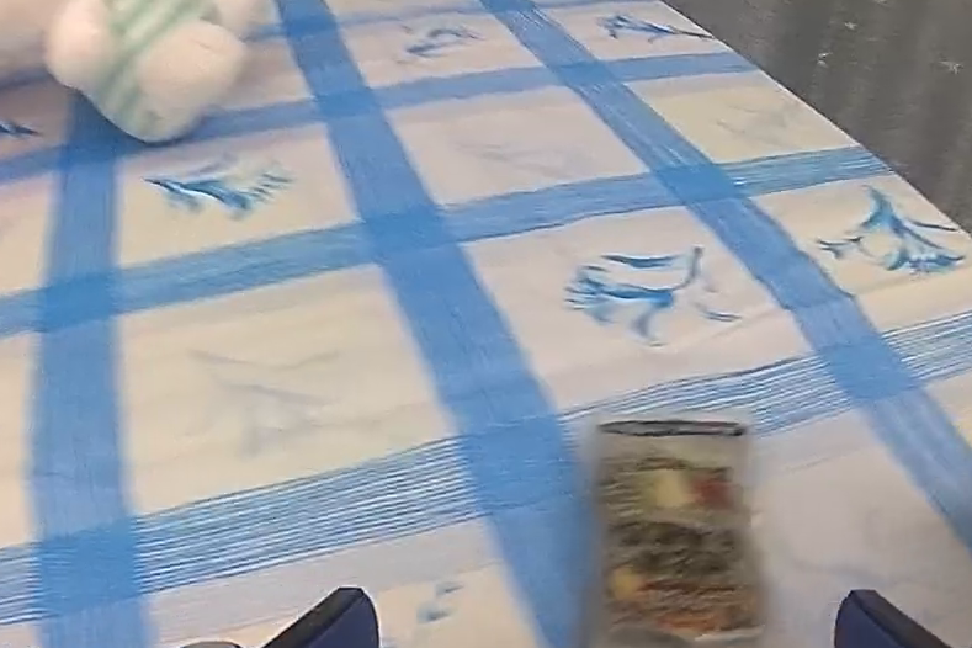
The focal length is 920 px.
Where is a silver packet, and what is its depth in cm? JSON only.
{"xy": [676, 573], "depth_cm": 20.0}
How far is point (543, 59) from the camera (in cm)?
44.0
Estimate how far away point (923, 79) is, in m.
0.956
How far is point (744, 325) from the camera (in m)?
0.296
